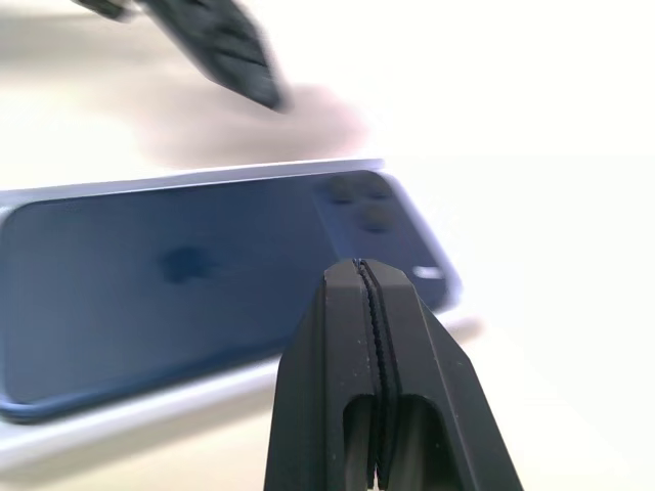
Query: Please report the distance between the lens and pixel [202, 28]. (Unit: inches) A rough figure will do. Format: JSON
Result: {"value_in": 6}
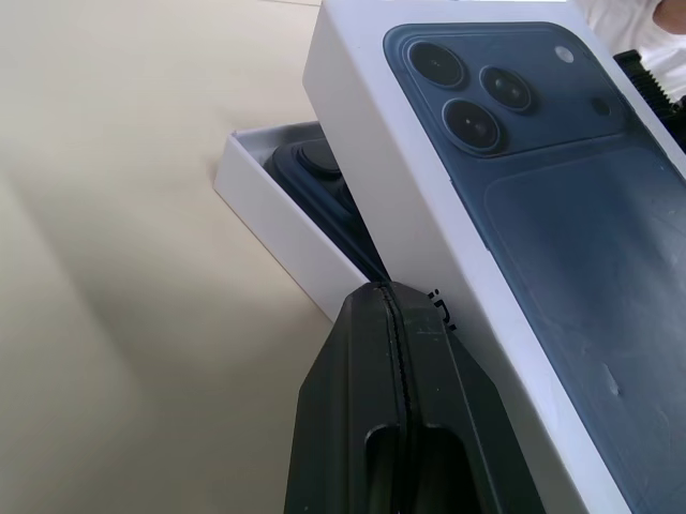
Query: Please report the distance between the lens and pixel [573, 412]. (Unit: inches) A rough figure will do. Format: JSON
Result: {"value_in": 3}
